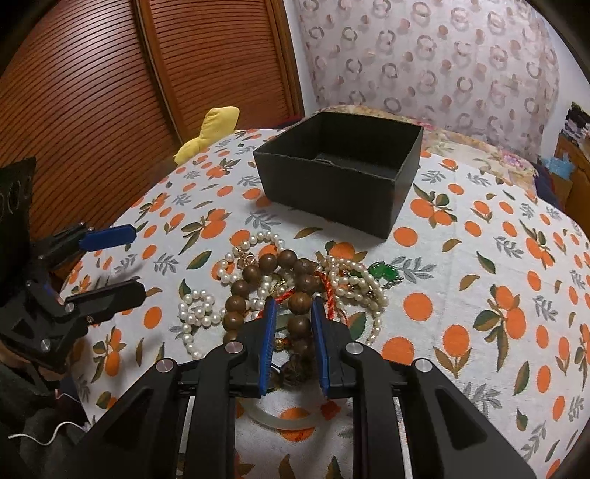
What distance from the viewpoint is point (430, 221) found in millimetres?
176

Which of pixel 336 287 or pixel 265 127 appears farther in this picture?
pixel 265 127

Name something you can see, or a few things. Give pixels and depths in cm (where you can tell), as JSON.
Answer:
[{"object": "green pendant", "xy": [384, 272], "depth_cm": 15.1}, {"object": "floral cover", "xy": [465, 144], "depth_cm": 83.0}, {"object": "pale jade bangle", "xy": [291, 415]}]

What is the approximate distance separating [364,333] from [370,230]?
3.25 inches

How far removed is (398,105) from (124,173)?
2.016 m

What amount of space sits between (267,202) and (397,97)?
198.6cm

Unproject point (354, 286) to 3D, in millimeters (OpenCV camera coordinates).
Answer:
(38, 23, 138)

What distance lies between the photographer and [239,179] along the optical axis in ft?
0.901

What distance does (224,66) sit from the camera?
709 mm

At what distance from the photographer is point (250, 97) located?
0.904 m

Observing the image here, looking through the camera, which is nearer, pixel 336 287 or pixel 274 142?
pixel 336 287

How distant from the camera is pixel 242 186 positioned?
0.261 meters

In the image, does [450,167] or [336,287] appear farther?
[450,167]

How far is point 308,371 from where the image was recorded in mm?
112

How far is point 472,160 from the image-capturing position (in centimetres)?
73.1

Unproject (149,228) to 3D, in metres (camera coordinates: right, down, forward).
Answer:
(-0.184, -0.026, 0.247)

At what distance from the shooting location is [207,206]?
248mm

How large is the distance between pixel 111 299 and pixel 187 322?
6.3 cm
